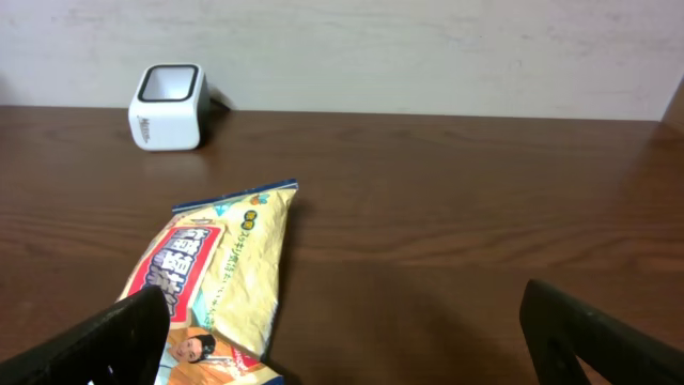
> How far does the camera sit from the point at <311, 139>? In cm, please.
50 centimeters
> What's the distance from my viewpoint to the point at <255, 153>? In cm, please.
47 centimeters
> Tell me how far into the scene the point at <348, 234> sits, measured from the camera. In cm, please.
34 centimeters
> So how far away from us is the point at <394, 81> in this picture? In cm, please.
56 centimeters
> What distance is the point at <41, 114> from the camera at? In cm, please.
56 centimeters
> Is it the point at <159, 267> or the point at <589, 297> that's farther from the camera?
the point at <589, 297>
